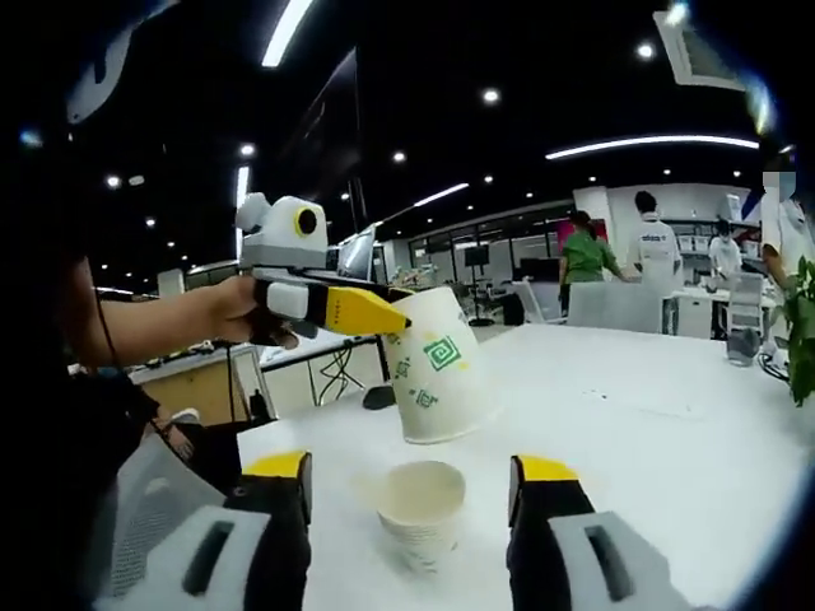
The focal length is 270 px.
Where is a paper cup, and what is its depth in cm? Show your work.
Position in the image: (442, 387)
Endpoints: (418, 292), (454, 437)
Size in pixels = √((454 - 418)² + (437 - 292)²) = 149 px
True size ≈ 8.7 cm
Distance = focal length × true size / size in pixels = 270 × 8.7 / 149 = 15.8 cm
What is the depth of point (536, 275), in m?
4.390
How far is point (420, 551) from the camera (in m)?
0.148
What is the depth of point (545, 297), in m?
4.034
